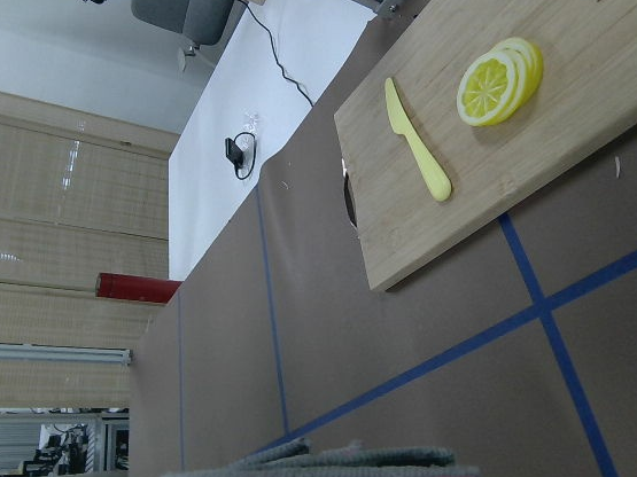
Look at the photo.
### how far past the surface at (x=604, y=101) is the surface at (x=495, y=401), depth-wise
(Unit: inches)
2.4 inches

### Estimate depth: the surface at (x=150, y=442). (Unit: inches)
45.3 inches

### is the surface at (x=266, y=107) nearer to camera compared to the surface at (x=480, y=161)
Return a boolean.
false

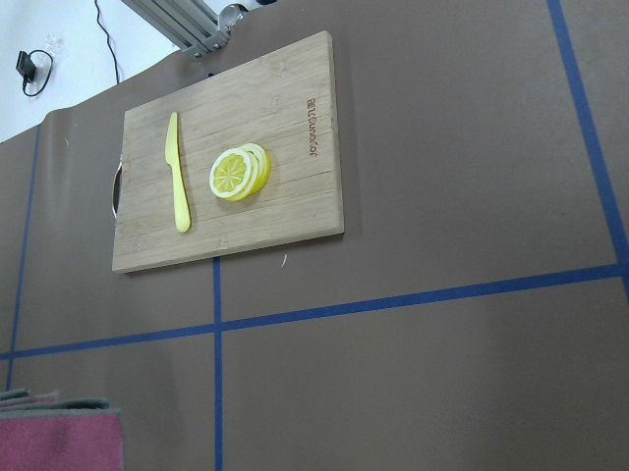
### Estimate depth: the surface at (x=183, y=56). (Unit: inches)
25.3 inches

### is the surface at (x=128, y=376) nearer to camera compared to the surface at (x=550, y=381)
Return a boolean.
false

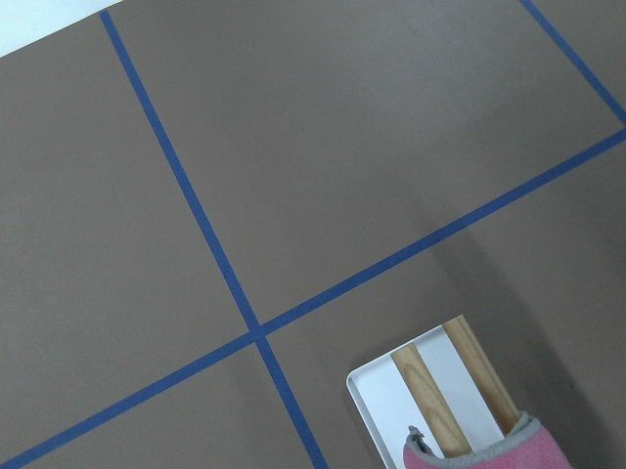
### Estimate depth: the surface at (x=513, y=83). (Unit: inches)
17.7 inches

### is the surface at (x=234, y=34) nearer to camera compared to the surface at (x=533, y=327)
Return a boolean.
false

